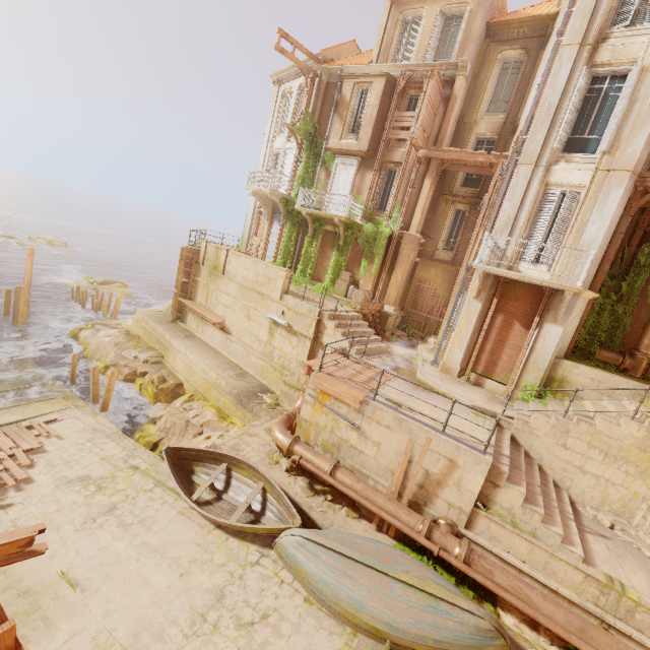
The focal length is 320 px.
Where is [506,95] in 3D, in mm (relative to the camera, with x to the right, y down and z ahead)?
(9579, -12101, 17172)

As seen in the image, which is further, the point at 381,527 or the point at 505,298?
the point at 505,298

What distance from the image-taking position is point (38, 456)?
11.3m

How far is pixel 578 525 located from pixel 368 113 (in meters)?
20.3

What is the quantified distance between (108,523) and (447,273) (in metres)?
18.1

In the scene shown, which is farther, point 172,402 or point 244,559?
point 172,402

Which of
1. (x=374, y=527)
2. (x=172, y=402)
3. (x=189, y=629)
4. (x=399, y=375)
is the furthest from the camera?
(x=172, y=402)

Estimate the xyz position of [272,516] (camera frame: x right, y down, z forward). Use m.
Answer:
(-1.50, 5.48, 9.30)

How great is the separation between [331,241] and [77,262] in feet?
148

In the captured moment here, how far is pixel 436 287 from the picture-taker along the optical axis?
61.4 ft

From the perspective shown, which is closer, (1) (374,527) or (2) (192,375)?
(1) (374,527)

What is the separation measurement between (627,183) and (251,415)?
15700mm

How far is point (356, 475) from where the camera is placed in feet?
30.6

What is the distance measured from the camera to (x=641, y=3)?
34.1 ft

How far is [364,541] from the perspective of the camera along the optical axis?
25.3ft

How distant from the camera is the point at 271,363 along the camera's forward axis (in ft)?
52.0

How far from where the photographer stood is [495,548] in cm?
790

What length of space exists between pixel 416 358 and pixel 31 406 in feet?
56.7

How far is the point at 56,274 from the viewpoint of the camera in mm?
38500

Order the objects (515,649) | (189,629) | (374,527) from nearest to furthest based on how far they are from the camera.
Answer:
(189,629)
(515,649)
(374,527)

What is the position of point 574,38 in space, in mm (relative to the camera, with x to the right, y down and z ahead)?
(8403, -9670, 10953)

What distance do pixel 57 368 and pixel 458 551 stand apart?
75.4 feet

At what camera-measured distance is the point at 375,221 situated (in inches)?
750
